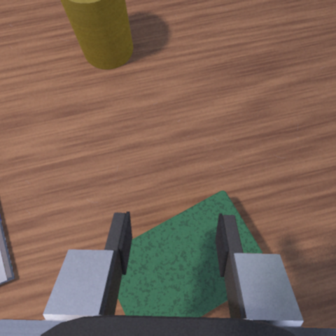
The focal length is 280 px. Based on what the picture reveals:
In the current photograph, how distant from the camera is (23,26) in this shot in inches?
11.43

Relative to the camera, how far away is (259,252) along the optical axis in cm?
19.9

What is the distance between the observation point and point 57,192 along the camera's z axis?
9.55 inches

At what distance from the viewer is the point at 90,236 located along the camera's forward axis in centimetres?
23.2

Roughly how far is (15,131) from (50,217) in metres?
0.087

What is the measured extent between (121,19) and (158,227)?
169mm

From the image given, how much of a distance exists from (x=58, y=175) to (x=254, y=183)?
0.559 ft

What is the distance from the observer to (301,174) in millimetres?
247

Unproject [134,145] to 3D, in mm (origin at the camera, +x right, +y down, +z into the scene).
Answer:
(-30, -20, 255)

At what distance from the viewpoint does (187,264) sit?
7.74 inches

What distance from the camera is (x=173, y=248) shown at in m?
0.199

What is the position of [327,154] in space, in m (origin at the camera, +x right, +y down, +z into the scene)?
(0.143, -0.012, 0.252)

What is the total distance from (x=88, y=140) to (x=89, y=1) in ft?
0.358

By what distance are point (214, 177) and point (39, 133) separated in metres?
0.162

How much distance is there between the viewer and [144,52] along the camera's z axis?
0.924ft

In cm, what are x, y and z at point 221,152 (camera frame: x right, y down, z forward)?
(4.8, -1.3, 25.3)

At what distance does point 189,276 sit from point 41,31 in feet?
0.897

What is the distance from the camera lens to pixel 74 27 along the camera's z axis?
0.763 feet
